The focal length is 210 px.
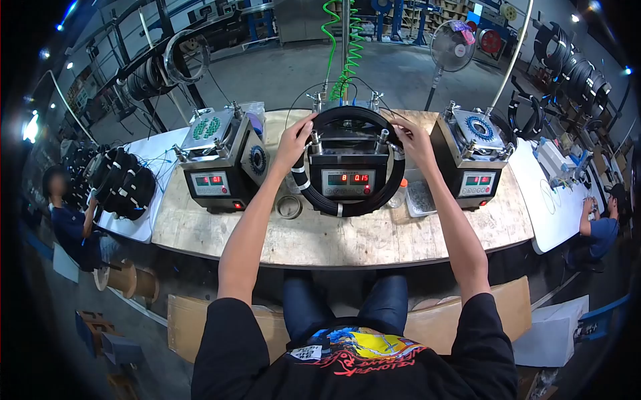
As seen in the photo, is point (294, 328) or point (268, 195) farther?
point (294, 328)

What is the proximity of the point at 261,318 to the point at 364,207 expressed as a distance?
582mm

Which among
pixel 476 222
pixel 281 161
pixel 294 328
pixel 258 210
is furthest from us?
pixel 476 222

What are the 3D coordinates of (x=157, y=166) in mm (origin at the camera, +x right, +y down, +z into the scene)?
(-1038, -119, 866)

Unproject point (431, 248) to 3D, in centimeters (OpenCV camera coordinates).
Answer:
(32.8, 21.0, 61.8)

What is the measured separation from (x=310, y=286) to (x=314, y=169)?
1.376 ft

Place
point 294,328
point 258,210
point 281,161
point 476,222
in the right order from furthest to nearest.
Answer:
1. point 476,222
2. point 294,328
3. point 281,161
4. point 258,210

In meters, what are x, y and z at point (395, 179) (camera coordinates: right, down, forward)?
(0.169, -0.020, 0.554)

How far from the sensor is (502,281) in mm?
1294

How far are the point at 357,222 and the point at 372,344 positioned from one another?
419 millimetres

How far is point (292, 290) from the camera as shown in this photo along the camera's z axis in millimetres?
648

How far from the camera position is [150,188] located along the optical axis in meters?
0.772

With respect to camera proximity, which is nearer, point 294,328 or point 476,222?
point 294,328

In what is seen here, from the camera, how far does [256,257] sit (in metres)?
0.367

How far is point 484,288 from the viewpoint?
258mm

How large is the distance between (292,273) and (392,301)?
0.393m

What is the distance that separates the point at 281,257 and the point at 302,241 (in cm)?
9.0

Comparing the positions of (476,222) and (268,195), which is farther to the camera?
(476,222)

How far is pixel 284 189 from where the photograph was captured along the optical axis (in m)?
0.750

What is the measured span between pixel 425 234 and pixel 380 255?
176 mm

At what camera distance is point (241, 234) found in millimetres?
358

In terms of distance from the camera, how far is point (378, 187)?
0.584m

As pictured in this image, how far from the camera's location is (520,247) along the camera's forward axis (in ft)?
3.817
